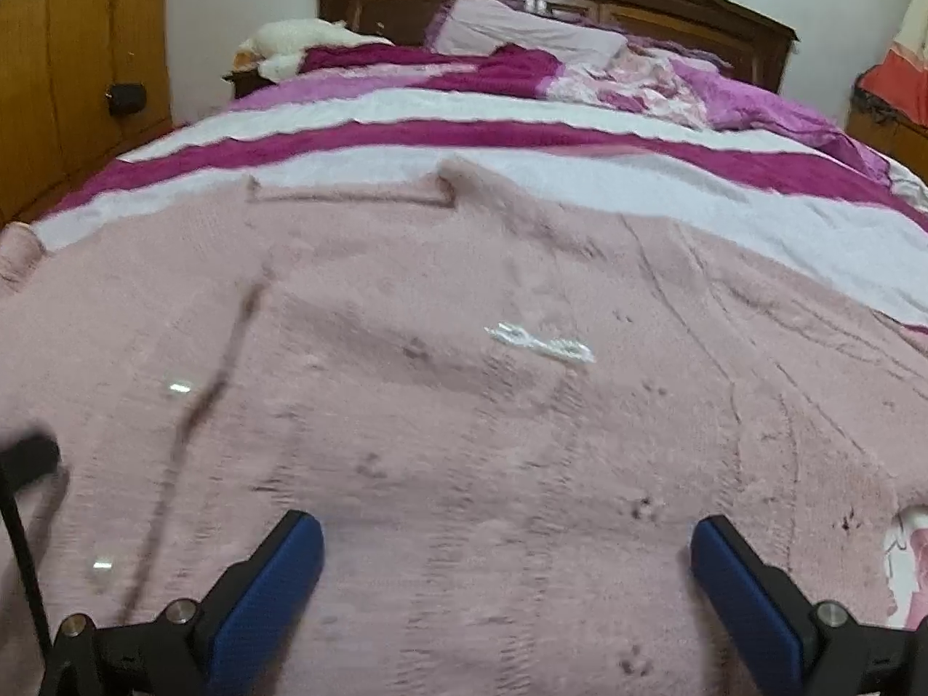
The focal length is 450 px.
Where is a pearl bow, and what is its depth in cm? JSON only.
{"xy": [549, 348], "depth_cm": 14.7}
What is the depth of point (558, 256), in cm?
20.2
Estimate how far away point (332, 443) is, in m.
0.118
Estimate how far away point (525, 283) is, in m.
0.182
